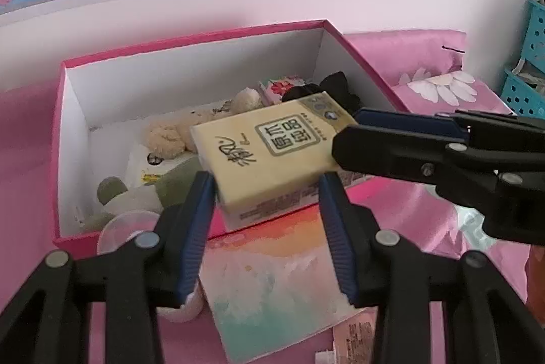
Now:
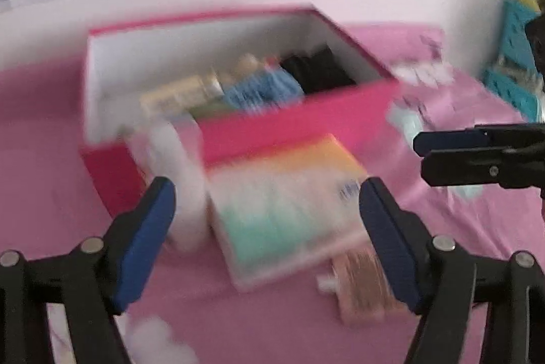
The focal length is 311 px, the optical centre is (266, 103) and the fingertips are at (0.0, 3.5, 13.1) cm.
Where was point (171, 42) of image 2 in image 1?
[160, 66]
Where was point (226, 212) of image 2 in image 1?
[216, 304]
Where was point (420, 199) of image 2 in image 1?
[433, 250]
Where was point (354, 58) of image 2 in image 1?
[362, 77]
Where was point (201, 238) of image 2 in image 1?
[196, 311]
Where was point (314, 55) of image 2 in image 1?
[324, 77]
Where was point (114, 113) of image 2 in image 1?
[101, 146]
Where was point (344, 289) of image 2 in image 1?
[342, 363]
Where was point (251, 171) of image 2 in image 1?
[245, 250]
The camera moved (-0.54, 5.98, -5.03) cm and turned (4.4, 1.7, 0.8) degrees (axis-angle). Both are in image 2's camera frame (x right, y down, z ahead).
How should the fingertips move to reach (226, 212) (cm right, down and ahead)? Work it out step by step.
In image 1: (216, 304)
Lens distortion: too large to triangulate
Depth by eye ≈ 19.5 cm
Right of the camera ≈ -2.6 cm
Down from the camera ≈ 7.2 cm
Offset = (right, down, depth) − fingertips = (-2.6, 7.2, 19.5) − (0.0, 3.5, 13.1) = (-2.6, 3.7, 6.4) cm
Between the fingers? no
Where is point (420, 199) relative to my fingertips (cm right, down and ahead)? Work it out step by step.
In image 1: (433, 250)
Lens distortion: too large to triangulate
Depth by eye ≈ 28.0 cm
Right of the camera ≈ 15.8 cm
Down from the camera ≈ 9.9 cm
Offset = (right, down, depth) − fingertips = (15.8, 9.9, 28.0) − (0.0, 3.5, 13.1) = (15.8, 6.4, 14.9) cm
Between the fingers? no
